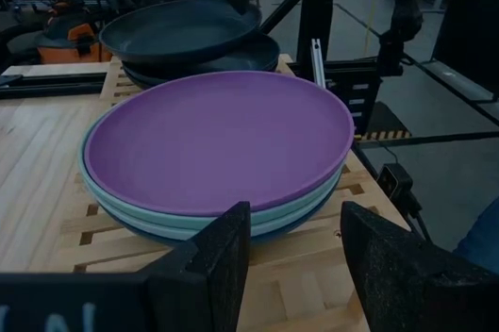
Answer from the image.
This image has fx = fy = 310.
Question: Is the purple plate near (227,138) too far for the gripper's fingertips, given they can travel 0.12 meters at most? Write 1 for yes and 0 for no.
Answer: 1

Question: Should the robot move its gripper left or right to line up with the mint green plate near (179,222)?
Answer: left

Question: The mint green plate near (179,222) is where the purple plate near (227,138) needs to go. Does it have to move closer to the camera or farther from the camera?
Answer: closer

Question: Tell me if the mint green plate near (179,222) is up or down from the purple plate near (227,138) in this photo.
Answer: down

